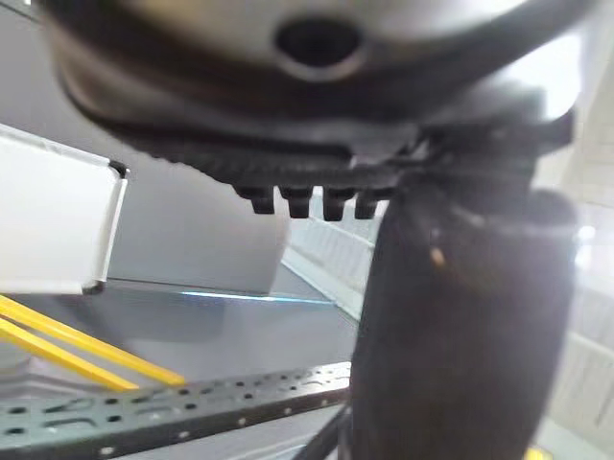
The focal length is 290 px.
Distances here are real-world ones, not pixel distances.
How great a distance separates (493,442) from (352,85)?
66 millimetres

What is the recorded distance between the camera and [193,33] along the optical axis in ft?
0.136

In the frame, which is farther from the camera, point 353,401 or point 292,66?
point 353,401

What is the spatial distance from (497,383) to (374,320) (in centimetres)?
2.3

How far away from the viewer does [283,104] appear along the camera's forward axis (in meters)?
0.049

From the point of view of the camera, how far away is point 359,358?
64 mm

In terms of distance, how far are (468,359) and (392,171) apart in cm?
3.8

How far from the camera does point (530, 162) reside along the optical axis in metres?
0.050

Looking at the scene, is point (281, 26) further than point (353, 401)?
No

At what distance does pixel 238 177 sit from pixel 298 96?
0.034m

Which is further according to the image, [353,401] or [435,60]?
[353,401]

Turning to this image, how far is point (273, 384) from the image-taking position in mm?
384

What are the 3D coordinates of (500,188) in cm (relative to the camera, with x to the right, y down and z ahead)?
(3.1, -1.0, 5.0)

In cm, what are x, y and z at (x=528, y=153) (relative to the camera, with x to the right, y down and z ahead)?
(3.7, -1.6, 5.0)

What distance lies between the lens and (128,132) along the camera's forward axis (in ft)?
0.182

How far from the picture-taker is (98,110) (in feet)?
0.168

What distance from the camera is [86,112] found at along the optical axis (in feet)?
0.172

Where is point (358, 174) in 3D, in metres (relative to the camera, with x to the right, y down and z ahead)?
(0.009, -0.016, 0.064)

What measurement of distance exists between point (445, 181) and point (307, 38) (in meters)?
0.032

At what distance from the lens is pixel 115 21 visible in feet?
0.134
